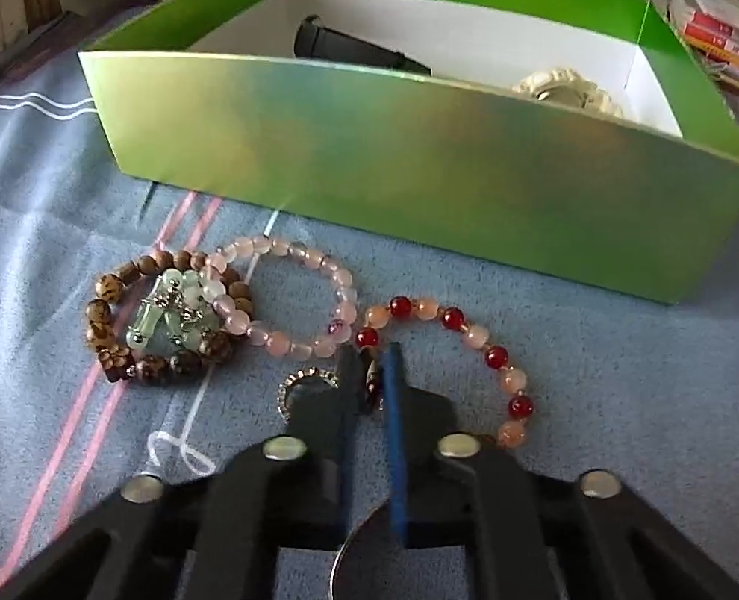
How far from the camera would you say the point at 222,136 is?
168 mm

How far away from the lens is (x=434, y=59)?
27.7 centimetres

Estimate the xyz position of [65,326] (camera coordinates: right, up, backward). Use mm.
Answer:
(-123, -15, -158)

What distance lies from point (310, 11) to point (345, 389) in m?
0.292

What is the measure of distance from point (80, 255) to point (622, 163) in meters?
0.220

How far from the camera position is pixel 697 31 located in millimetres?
267

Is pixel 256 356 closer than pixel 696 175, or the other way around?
pixel 696 175

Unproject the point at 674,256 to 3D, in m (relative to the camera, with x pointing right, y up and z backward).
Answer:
(0.111, 0.012, -0.141)

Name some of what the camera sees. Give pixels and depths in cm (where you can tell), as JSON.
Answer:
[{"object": "small brown-stone ring", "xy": [374, 391]}, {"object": "pink bead bracelet", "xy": [273, 249]}, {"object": "open green box", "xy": [415, 160], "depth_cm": 14.8}, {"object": "black strap", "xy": [355, 48], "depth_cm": 25.1}, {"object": "red-and-peach bead bracelet", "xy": [482, 331]}, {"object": "brown wooden bead bracelet", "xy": [109, 324]}]

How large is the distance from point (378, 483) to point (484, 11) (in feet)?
0.960

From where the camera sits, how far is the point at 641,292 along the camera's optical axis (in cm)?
16.1

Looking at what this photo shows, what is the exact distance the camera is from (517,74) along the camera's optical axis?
0.265 m

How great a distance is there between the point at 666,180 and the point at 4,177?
13.40 inches

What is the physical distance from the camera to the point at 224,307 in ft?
0.494

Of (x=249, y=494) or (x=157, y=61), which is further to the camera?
(x=157, y=61)

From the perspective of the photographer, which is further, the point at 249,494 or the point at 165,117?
the point at 165,117

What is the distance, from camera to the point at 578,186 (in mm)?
134

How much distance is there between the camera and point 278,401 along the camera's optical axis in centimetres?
14.4
